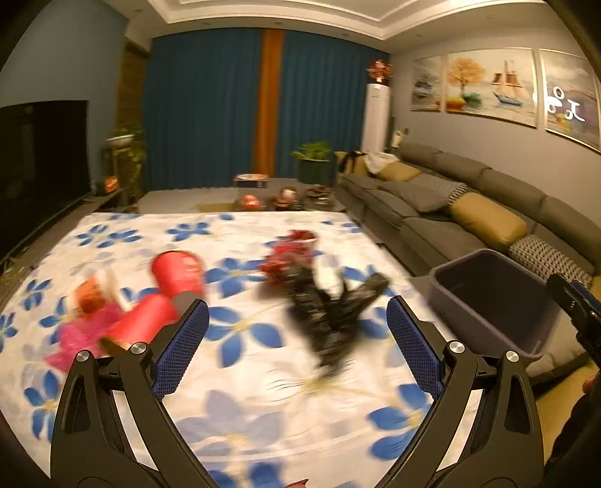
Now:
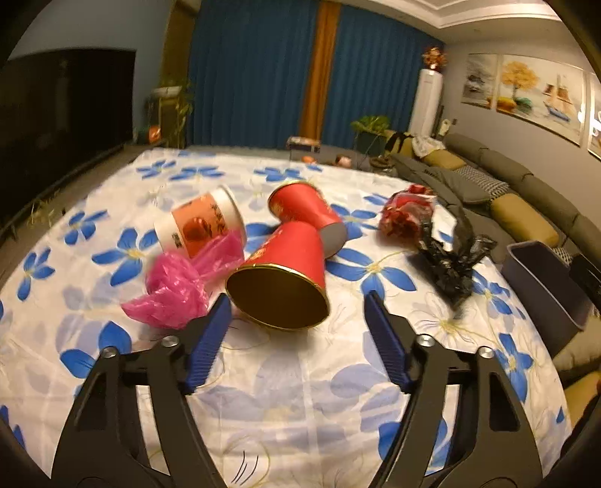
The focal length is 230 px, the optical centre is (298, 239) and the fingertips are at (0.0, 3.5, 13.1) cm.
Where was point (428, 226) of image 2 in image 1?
[297, 277]
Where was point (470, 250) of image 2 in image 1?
[347, 299]
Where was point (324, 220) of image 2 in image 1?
[178, 288]
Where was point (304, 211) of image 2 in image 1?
[165, 281]
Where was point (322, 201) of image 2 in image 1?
[189, 265]
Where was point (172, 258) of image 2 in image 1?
[69, 328]
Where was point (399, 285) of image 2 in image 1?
[263, 342]
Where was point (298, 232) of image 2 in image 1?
[151, 303]
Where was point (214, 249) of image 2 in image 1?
[97, 320]
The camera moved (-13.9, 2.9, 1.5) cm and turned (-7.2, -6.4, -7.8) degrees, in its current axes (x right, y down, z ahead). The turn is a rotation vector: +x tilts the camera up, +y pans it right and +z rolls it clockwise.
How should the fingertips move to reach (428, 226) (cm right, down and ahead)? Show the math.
In image 1: (297, 277)
Lens distortion: too large to triangulate
Estimated depth ≈ 25.8 cm
Right of the camera ≈ 16.6 cm
Down from the camera ≈ -1.7 cm
Offset = (right, down, depth) − fingertips = (16.6, -1.7, 25.8) − (0.0, 3.5, 13.1) = (16.6, -5.2, 12.7) cm
Would the fingertips close on that exact spot? no
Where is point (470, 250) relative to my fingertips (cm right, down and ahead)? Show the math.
In image 1: (347, 299)
Lens distortion: too large to triangulate
Estimated depth ≈ 21.4 cm
Right of the camera ≈ 20.2 cm
Down from the camera ≈ 1.4 cm
Offset = (right, down, depth) − fingertips = (20.2, 1.4, 21.4) − (0.0, 3.5, 13.1) = (20.2, -2.1, 8.3) cm
Would the fingertips close on that exact spot? no
